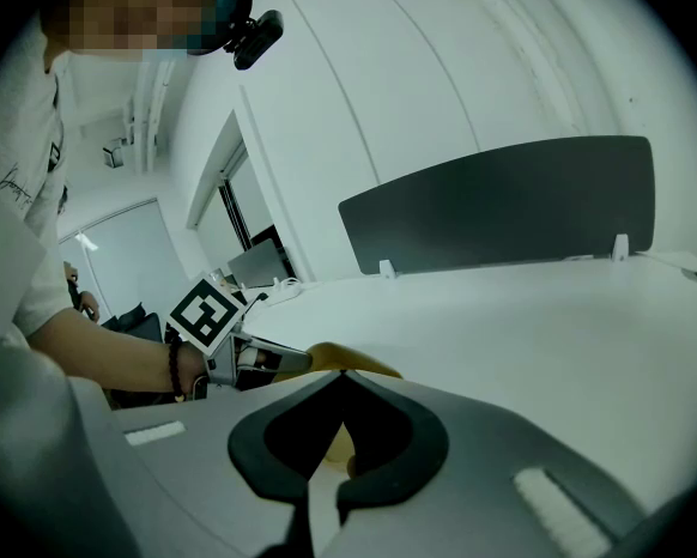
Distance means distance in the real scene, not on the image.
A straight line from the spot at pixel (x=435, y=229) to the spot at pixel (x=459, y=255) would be 9cm long.
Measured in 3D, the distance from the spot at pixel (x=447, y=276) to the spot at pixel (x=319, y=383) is 42cm.
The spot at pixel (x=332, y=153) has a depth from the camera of 56cm.
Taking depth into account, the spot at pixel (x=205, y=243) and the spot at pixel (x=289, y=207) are 210cm apart.
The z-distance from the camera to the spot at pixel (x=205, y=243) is 205cm.
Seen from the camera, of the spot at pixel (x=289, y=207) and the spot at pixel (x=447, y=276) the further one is the spot at pixel (x=289, y=207).
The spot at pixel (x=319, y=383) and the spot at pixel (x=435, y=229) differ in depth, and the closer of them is the spot at pixel (x=319, y=383).
